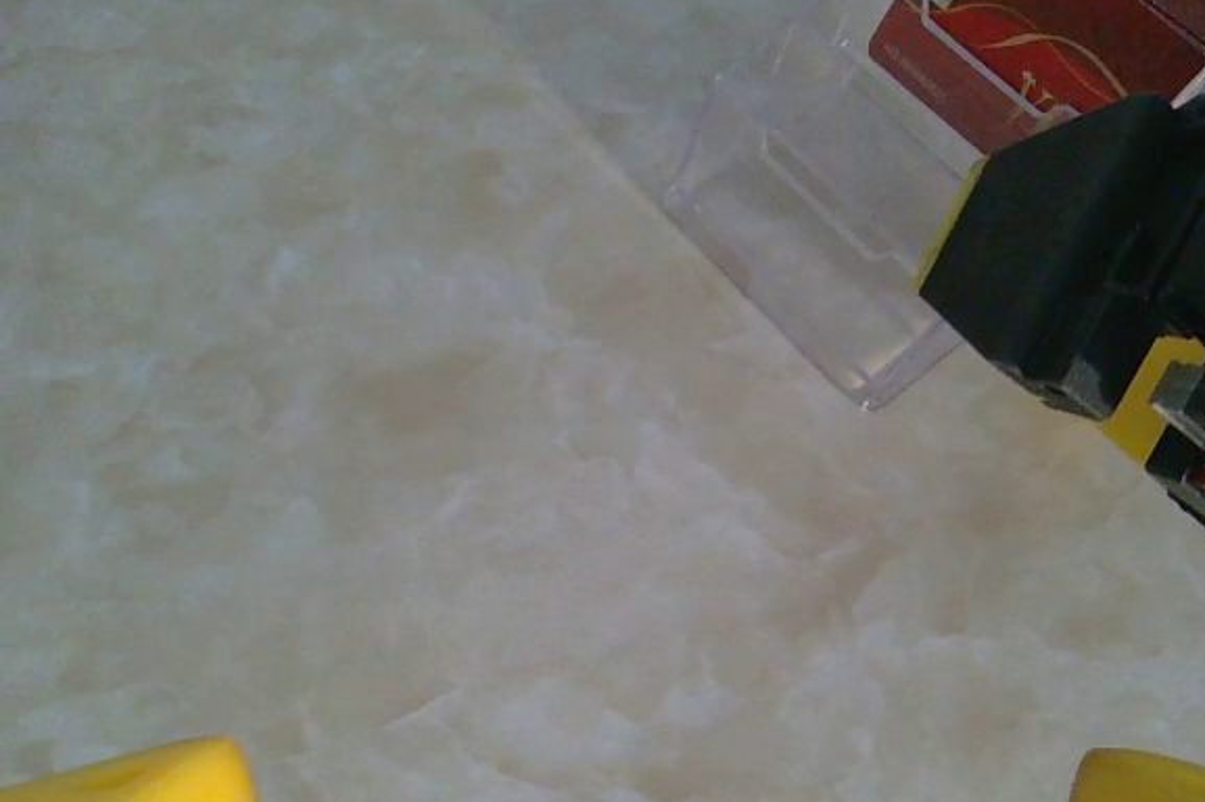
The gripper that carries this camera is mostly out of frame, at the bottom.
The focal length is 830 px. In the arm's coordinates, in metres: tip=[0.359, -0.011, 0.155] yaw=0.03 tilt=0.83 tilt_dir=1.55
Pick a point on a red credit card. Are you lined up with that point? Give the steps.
Red credit card: at (1009, 57)
Where the gripper would land if lowered vertically: (636, 799)
Gap right in the picture ~ 0.107 m
Gap up in the picture ~ 0.204 m
Picture right, in the arm's axes = (cos(yaw), sin(yaw)) = (cos(0.03), sin(0.03)) = (1.000, 0.030)
Picture up, in the arm's axes = (-sin(yaw), cos(yaw)) = (-0.030, 1.000)
Move = gap right * picture right + gap up * picture up = 0.107 * (1.000, 0.030) + 0.204 * (-0.030, 1.000) = (0.101, 0.207) m
Goal = tip + move = (0.359, -0.011) + (0.101, 0.207) = (0.460, 0.196) m
Distance to move = sqrt(0.101**2 + 0.207**2) = 0.230 m
Lined up (within 0.02 m)? 0.230 >= 0.02, so no
